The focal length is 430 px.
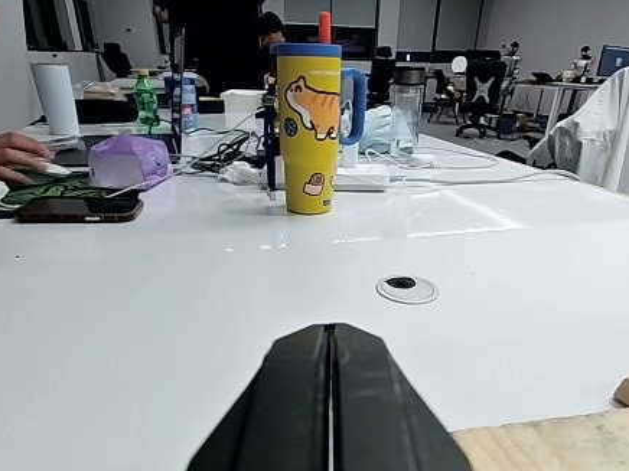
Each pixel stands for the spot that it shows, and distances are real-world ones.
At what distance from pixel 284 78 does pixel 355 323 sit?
36.6 cm

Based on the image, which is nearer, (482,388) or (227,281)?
(482,388)

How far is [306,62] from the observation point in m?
0.575

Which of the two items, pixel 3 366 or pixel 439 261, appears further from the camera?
pixel 439 261

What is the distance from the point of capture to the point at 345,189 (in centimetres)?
76.7

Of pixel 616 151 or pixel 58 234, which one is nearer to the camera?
pixel 58 234

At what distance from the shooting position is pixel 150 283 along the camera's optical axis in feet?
1.365

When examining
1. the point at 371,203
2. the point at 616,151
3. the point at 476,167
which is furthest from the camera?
the point at 616,151

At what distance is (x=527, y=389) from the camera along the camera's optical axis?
27.3cm

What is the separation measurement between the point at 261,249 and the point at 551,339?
1.001 feet

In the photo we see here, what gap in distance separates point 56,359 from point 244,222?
32.6 centimetres

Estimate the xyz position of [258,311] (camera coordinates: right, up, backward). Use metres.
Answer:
(-0.047, -0.065, -0.366)

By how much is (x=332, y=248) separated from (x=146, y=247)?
0.214 m

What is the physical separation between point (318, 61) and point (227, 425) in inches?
22.18

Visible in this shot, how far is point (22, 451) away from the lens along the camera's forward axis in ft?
0.732

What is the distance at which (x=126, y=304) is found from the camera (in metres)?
0.378

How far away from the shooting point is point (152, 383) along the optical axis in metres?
0.277

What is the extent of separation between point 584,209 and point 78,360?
2.282ft

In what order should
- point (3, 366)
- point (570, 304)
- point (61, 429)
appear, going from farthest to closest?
point (570, 304) → point (3, 366) → point (61, 429)

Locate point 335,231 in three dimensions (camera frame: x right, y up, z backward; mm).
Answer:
(27, 4, -570)

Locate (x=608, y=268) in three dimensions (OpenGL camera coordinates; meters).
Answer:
(0.312, -0.036, -0.459)

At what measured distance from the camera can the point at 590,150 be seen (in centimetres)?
133.4

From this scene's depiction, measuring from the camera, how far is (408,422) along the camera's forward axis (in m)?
0.063
